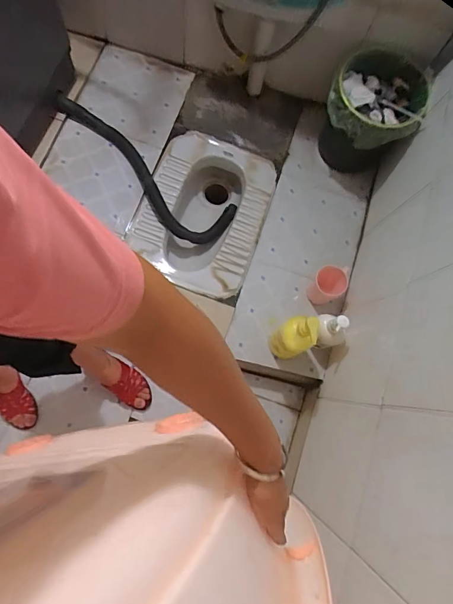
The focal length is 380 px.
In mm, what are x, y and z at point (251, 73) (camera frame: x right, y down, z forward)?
(76, -706, 1173)

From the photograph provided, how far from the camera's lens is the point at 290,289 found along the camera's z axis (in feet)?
3.491

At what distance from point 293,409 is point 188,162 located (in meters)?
0.803

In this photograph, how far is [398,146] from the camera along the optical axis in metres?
0.996

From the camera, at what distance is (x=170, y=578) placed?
0.252 m

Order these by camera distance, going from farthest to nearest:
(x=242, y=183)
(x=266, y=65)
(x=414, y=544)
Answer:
(x=242, y=183), (x=266, y=65), (x=414, y=544)

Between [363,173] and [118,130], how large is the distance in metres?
0.744

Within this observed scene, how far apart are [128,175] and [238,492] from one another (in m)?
1.001

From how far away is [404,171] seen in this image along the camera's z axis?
1.040 metres

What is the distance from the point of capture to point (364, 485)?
2.277 ft

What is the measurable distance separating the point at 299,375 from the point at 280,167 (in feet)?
2.155

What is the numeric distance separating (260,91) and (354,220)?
21.49 inches

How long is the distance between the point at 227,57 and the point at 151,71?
11.08 inches

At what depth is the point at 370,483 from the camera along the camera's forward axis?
0.677 metres

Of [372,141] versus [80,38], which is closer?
[372,141]

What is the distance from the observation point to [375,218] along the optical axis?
1106 millimetres

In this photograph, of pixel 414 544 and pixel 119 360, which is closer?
pixel 414 544

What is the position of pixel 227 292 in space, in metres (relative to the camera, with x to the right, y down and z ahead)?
(0.004, -0.026, 1.077)

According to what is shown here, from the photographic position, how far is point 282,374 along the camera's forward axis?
1066 millimetres

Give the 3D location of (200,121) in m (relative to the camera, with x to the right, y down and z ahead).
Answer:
(-0.087, -0.609, 1.284)

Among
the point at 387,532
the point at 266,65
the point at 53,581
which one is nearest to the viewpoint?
the point at 53,581

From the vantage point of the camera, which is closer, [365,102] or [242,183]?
[365,102]

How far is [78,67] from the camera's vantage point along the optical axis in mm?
1181
